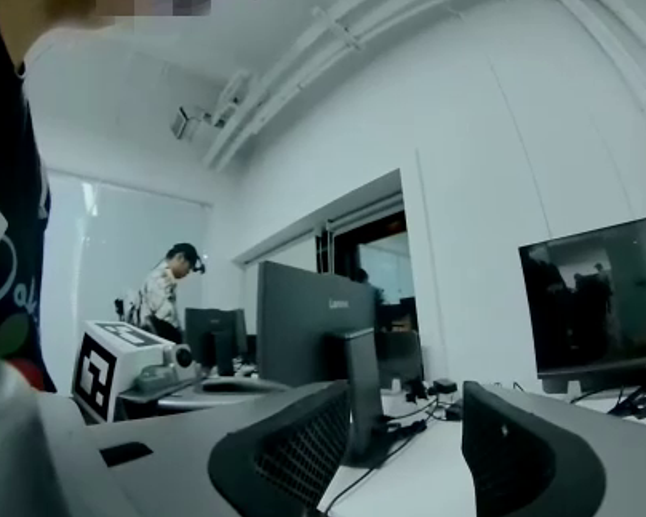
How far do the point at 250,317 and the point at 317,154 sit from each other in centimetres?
178.6

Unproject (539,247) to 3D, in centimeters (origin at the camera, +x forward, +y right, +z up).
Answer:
(45.4, 54.7, 3.5)

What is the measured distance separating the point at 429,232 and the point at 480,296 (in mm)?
352

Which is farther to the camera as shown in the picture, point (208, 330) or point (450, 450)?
point (208, 330)

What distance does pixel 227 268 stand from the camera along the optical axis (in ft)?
9.170

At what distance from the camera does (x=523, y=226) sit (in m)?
0.654

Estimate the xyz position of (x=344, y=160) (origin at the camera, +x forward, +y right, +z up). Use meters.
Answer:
(1.500, 0.118, 0.625)

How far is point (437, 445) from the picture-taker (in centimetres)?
43.2

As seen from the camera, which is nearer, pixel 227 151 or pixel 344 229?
pixel 344 229

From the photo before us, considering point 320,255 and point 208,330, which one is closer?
point 208,330

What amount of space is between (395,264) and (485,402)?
4.442 ft

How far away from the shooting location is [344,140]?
5.062ft

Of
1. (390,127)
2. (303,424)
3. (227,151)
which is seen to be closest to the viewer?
(303,424)

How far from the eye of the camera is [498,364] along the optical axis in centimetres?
65.4

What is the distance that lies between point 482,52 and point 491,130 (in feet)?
1.779

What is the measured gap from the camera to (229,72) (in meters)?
2.253

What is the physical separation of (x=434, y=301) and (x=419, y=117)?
94.9 centimetres

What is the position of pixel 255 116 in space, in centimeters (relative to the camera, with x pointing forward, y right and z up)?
(216.9, -69.4, 131.8)

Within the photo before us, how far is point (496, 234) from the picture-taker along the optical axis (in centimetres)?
73.2

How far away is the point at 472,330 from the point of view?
751 mm

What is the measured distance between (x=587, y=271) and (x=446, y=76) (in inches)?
47.37

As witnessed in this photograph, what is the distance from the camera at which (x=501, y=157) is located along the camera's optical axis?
29.22 inches

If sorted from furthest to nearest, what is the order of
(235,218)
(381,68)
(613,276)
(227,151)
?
(235,218) > (227,151) > (381,68) > (613,276)
